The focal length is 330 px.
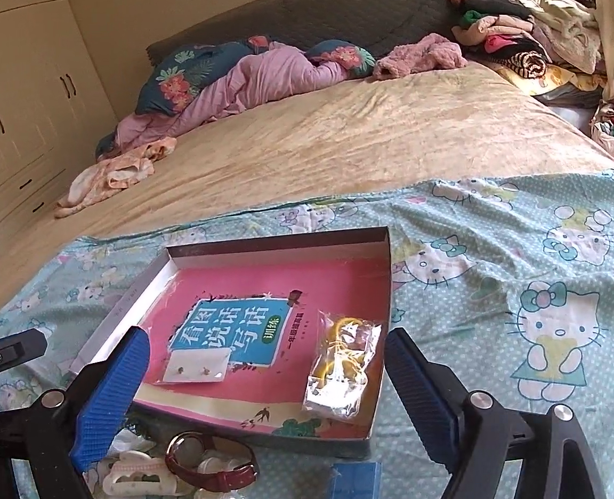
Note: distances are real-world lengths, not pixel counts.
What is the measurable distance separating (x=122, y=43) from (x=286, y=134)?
2314 millimetres

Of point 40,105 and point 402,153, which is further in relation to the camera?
point 40,105

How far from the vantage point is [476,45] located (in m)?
1.246

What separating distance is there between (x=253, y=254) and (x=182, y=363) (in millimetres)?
162

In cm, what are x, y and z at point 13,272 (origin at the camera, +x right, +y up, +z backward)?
(-85.2, -7.4, -66.9)

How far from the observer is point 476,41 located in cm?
119.0

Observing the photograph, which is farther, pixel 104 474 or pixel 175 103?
pixel 175 103

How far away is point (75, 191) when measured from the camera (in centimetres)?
96.5

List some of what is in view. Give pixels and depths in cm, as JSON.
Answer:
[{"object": "Hello Kitty sheet", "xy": [536, 268], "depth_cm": 27.0}, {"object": "brown-strapped watch", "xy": [227, 480], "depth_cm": 16.6}, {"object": "earring card", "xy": [198, 367], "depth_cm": 27.2}, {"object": "white hair clip", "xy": [136, 476], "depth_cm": 18.3}, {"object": "small blue box", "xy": [352, 492], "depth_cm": 15.7}, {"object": "shallow open box", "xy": [271, 243], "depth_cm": 38.2}]

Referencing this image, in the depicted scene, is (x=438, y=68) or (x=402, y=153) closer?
(x=402, y=153)

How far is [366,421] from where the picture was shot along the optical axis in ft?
0.611

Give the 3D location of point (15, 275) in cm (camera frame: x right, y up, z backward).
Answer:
(-80.5, -7.8, -64.1)

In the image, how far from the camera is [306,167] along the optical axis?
0.626 m

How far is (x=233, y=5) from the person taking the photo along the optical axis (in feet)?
5.777

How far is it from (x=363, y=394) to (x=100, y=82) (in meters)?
3.213

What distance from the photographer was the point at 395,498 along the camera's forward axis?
16.0 cm

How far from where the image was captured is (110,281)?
17.80 inches

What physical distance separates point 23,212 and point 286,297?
7.646 feet
